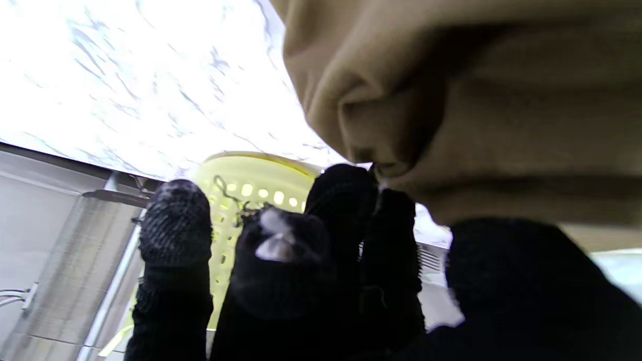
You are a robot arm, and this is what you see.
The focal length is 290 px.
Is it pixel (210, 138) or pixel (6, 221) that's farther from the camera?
pixel (6, 221)
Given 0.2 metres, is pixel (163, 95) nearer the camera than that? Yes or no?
No.
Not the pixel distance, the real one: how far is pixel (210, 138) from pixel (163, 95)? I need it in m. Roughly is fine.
0.06
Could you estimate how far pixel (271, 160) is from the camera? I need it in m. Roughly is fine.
0.31
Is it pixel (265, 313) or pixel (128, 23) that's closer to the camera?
pixel (265, 313)
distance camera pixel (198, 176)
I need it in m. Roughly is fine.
0.32
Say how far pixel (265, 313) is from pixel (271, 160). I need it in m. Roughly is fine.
0.24
